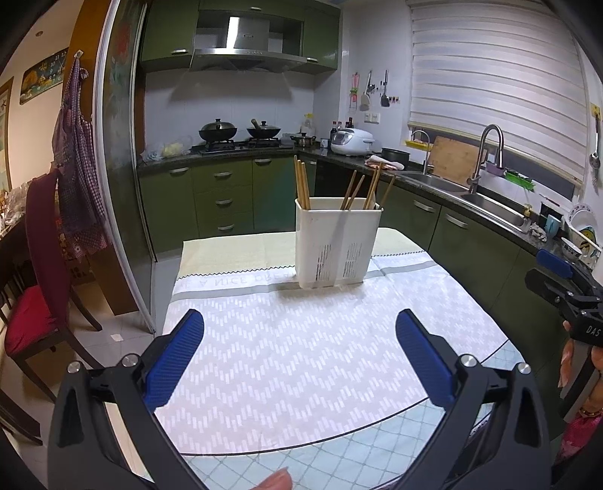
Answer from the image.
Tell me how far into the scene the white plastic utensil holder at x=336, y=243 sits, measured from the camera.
Around 38.7 centimeters.
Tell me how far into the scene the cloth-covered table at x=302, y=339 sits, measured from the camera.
Around 32.6 centimeters.
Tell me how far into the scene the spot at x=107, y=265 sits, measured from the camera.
Around 95.6 centimeters.
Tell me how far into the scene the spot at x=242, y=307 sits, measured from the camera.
Around 37.8 centimeters.
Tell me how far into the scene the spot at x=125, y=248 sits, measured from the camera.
Around 92.2 centimeters.
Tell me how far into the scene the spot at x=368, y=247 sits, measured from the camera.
Around 40.6 centimeters.
